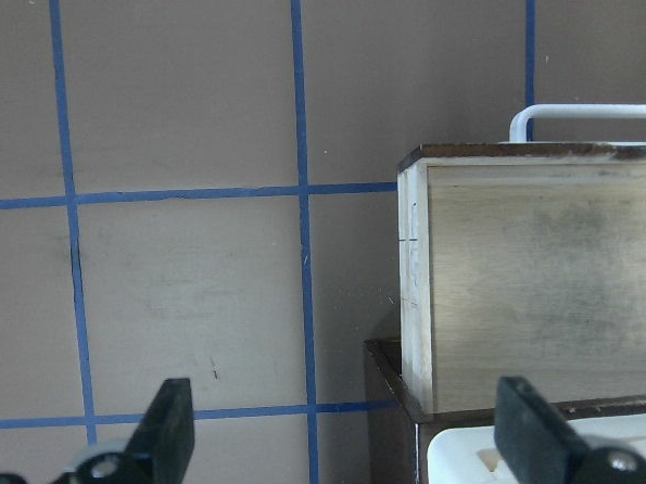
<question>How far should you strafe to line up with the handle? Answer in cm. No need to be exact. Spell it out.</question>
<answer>Right by fifteen centimetres.</answer>
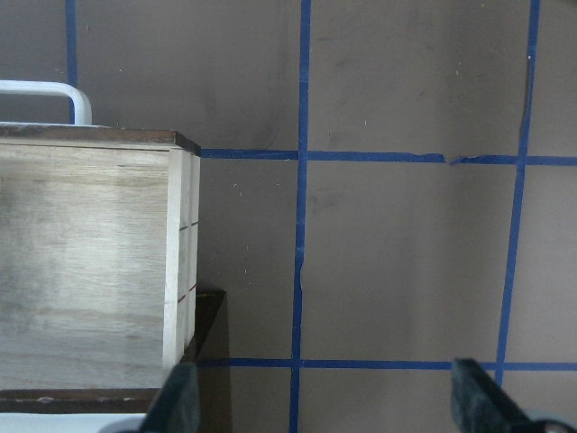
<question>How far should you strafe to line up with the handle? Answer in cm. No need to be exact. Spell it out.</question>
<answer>Left by twenty-one centimetres.</answer>
